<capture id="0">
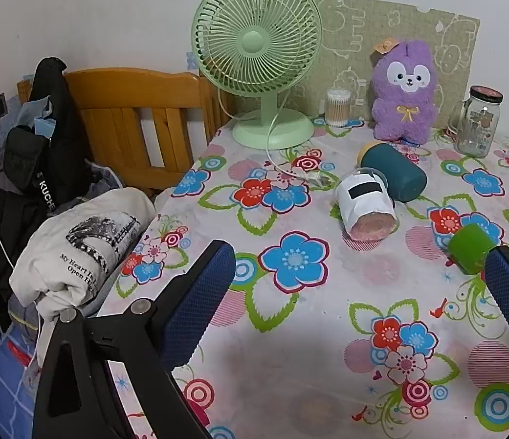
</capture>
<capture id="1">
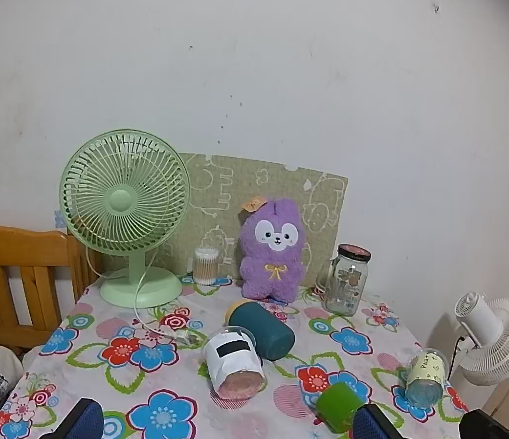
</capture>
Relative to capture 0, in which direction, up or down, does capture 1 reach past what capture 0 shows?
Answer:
up
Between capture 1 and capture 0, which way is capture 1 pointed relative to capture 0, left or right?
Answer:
right
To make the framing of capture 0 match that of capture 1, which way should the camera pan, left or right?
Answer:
right
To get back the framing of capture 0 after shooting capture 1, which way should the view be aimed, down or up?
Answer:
down
